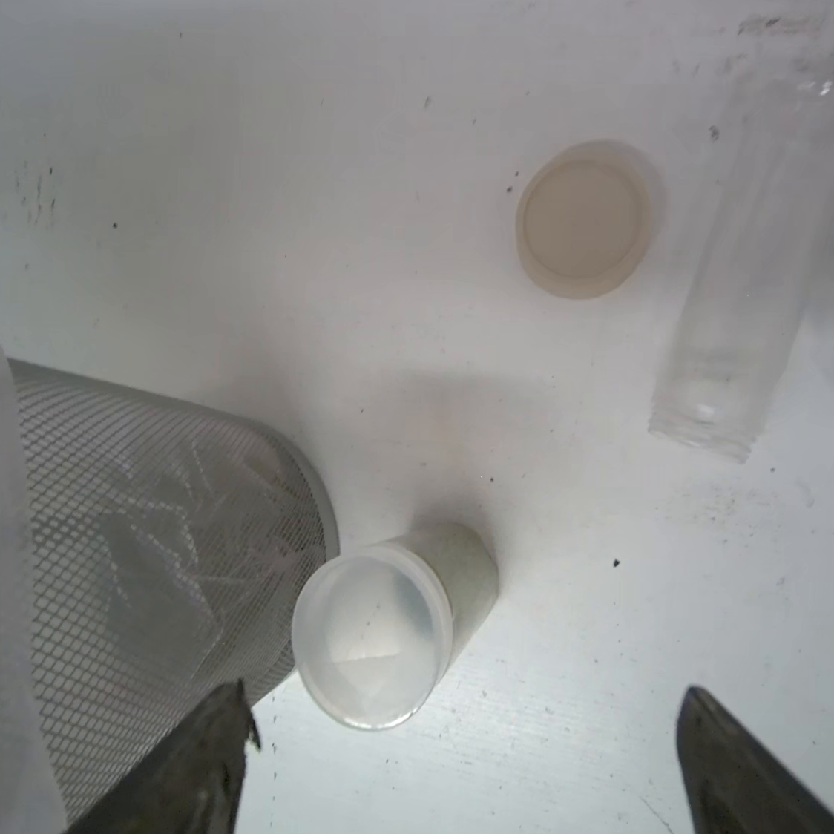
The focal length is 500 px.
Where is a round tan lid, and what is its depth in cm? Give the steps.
Position in the image: (583, 213)
Edge pixels: (583, 144), (583, 297)
Apparent span = 297 − 144 = 153 px
Actual span ≈ 9.4 cm
Depth = focal length × actual span ÷ apparent span = 500 × 9.4 ÷ 153 = 30.7 cm
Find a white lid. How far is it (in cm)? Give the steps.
Position in the image: (371, 630)
Edge pixels: (296, 663), (451, 614)
Apparent span = √((451 − 296)² + (663 − 614)²) = 163 px
Actual span ≈ 6.6 cm
Depth = focal length × actual span ÷ apparent span = 500 × 6.6 ÷ 163 = 20.2 cm
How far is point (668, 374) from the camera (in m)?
0.297
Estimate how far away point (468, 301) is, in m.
0.329
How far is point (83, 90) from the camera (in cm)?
42.0
